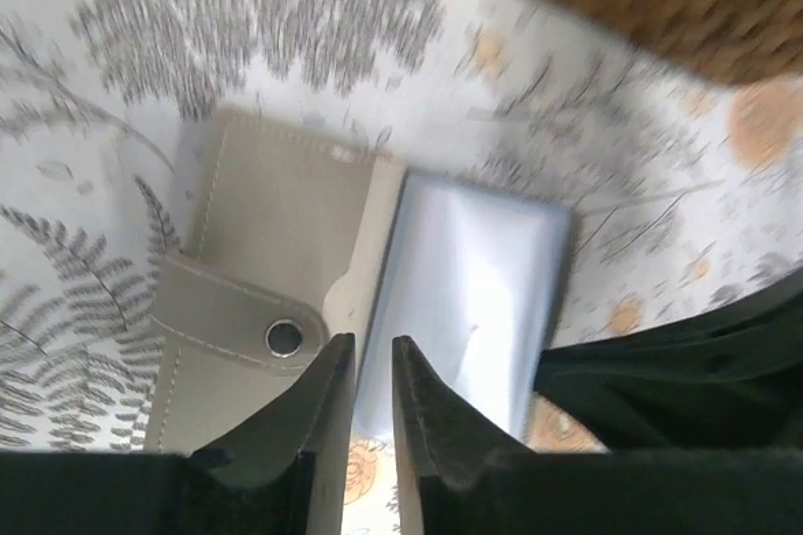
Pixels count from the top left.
Ignoring the half of the frame that the part of the card holder at (x=269, y=283) is in, which half remains to look at, right or left?
Answer: right
To set a cup down as far from the card holder at (x=269, y=283) as possible, which side of the image should it go on, right or left?
Answer: right
